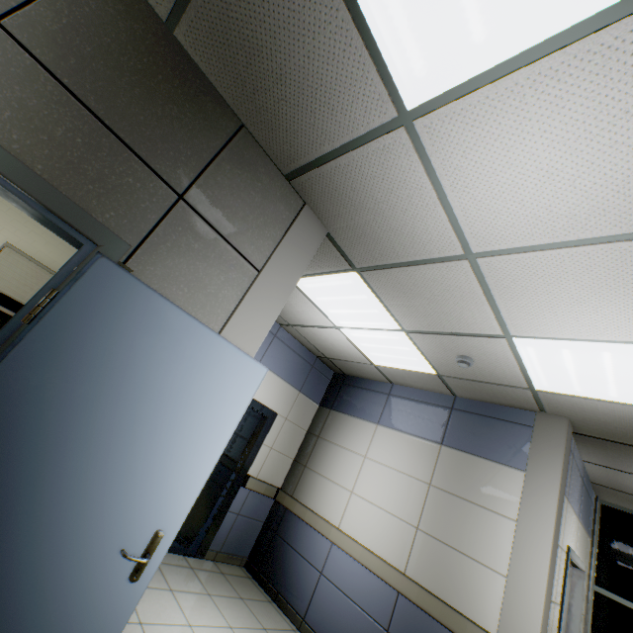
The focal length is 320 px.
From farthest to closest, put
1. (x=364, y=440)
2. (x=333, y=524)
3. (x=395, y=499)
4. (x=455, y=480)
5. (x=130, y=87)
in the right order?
(x=364, y=440), (x=333, y=524), (x=395, y=499), (x=455, y=480), (x=130, y=87)

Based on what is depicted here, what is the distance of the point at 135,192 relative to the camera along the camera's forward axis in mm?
1661

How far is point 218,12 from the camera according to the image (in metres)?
1.56

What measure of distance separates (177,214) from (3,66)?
2.77 feet

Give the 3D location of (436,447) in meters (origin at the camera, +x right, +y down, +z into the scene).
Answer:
(1.55, 1.69, 4.08)

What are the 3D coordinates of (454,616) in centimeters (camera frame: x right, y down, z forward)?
(132, 286, 302)

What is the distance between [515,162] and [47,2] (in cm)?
227

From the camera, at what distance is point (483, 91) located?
135 cm

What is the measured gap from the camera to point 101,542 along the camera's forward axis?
4.71 feet

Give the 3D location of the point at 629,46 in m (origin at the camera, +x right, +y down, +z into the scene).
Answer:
(1.06, -0.91, 1.07)

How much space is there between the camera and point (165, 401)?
5.33 ft

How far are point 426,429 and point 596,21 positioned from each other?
4.14 meters

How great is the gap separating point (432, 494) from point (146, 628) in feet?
10.0

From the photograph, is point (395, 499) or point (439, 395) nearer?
point (395, 499)

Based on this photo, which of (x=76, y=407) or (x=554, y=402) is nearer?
(x=76, y=407)

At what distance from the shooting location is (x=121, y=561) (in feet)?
4.85

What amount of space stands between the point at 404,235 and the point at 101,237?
5.99ft

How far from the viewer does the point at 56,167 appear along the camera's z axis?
4.74ft

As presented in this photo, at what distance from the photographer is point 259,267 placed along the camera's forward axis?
218 cm

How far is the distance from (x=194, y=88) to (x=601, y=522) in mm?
7815

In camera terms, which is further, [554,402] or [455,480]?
[455,480]

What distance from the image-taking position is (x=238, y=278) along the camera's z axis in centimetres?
208

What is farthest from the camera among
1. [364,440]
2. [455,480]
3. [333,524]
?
[364,440]
